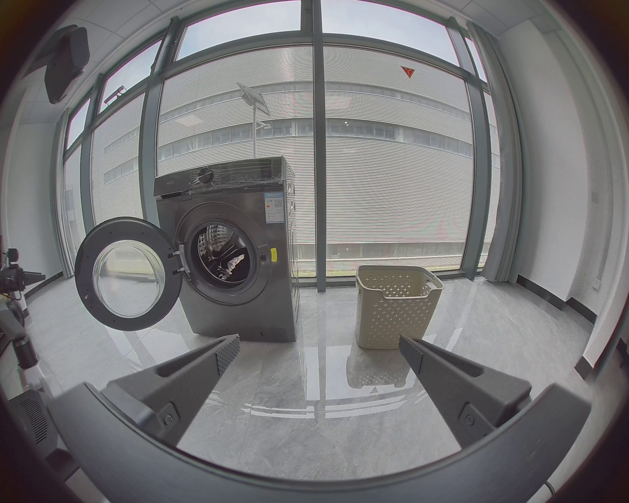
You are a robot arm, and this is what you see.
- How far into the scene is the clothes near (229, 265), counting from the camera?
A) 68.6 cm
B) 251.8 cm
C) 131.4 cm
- A)
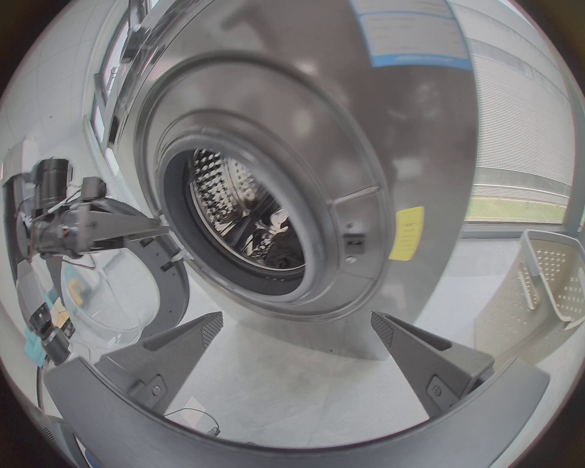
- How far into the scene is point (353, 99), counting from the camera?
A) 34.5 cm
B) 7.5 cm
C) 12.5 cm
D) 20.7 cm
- B)
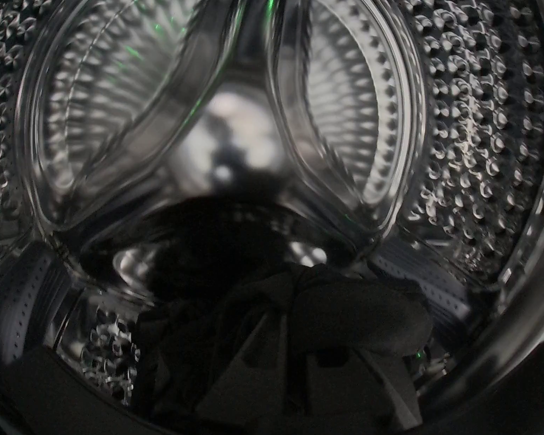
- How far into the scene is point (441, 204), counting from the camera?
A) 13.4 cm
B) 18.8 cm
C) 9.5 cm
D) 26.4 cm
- B)
